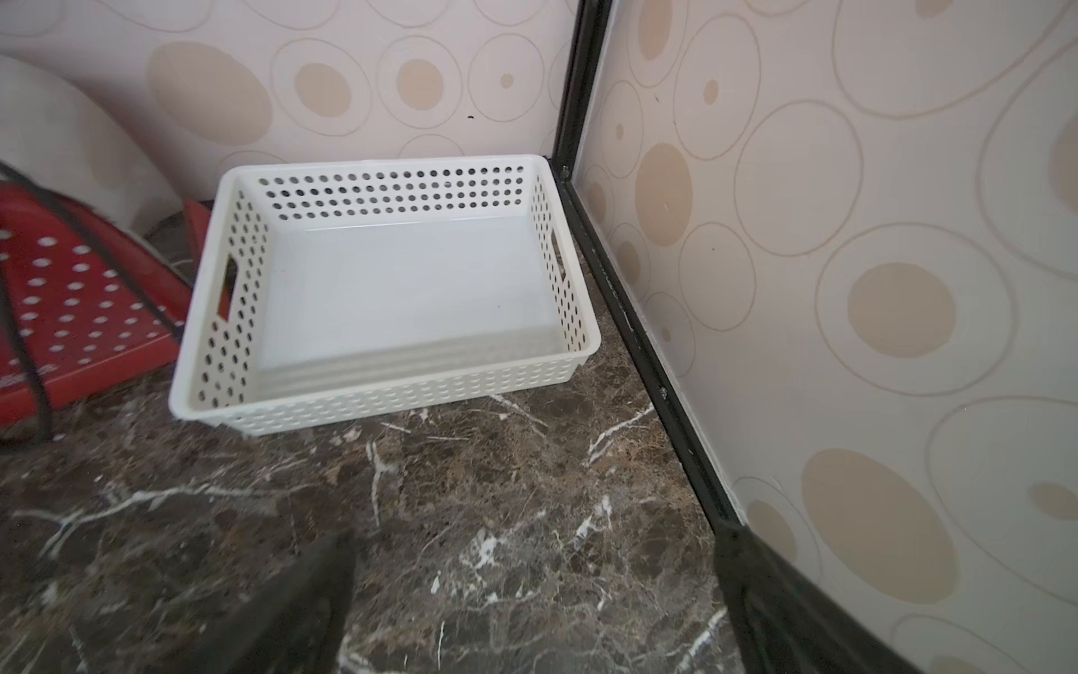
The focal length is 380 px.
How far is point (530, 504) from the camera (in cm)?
35.3
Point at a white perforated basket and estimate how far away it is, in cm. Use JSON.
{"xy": [406, 296], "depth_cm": 43.4}
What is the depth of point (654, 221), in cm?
45.5
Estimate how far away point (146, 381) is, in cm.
35.8
